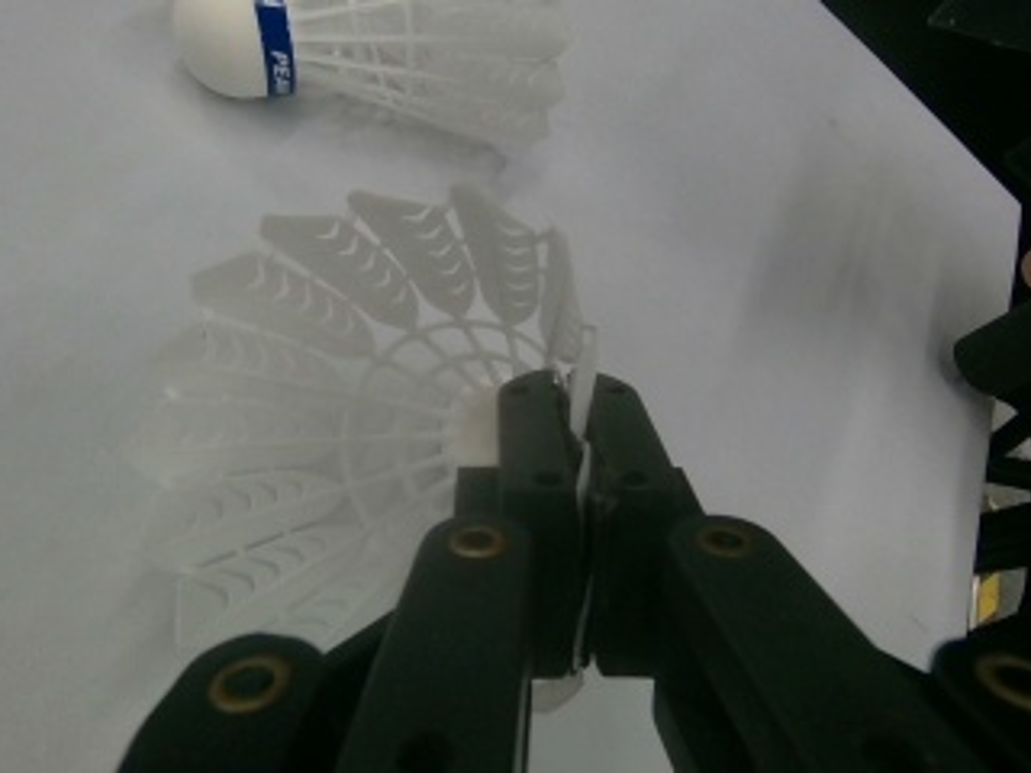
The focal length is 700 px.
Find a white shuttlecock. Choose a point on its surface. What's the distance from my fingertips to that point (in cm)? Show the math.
Where the fingertips would meet: pixel (553, 433), depth ≈ 11.4 cm
White shuttlecock: pixel (449, 59), depth ≈ 15.2 cm
Forward = object depth - fingertip depth = 15.2 - 11.4 = 3.8 cm
Right of the fingertips ≈ -1.9 cm
Down from the fingertips ≈ -7.9 cm
Total distance = √(forward² + right² + down²) = √(3.8² + (-1.9)² + (-7.9)²) = 9.0 cm
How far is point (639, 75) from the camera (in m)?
0.240
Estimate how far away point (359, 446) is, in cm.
12.8
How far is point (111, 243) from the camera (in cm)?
13.4
